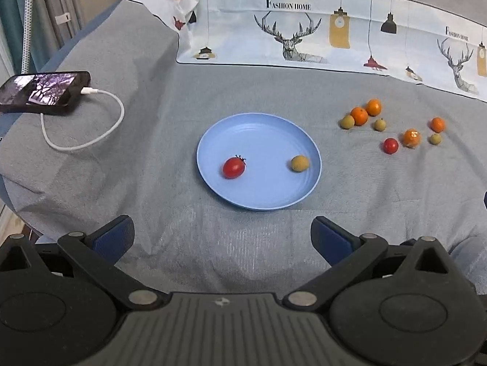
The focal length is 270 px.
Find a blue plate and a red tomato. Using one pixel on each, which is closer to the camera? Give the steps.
Blue plate: pixel (267, 140), depth ≈ 46.0 cm
Red tomato: pixel (233, 168), depth ≈ 40.1 cm
Compare the depths: 40.1 < 46.0
Closer: red tomato
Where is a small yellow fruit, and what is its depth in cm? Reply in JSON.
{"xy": [300, 163], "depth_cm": 41.1}
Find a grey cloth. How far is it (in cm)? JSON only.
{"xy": [194, 242], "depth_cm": 34.5}
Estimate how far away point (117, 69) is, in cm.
37.9
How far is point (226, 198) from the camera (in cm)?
36.7
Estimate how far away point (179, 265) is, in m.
0.328
